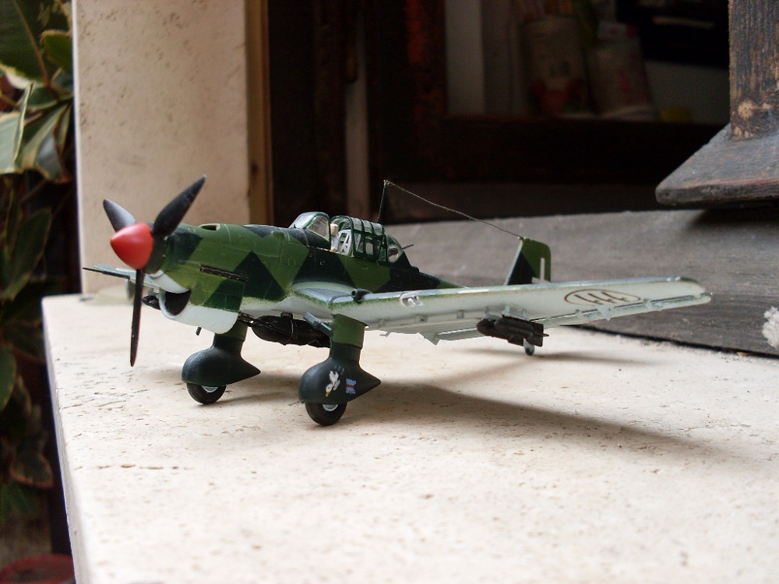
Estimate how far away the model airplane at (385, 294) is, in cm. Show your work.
Endpoints: (103, 200), (682, 306)
Actual size ≈ 15.0 cm
Size in pixels = √((682 - 103)² + (306 - 200)²) = 589 px
Focal length ≈ 850 px
Distance = focal length × actual size / size in pixels = 850 × 15.0 / 589 = 21.6 cm
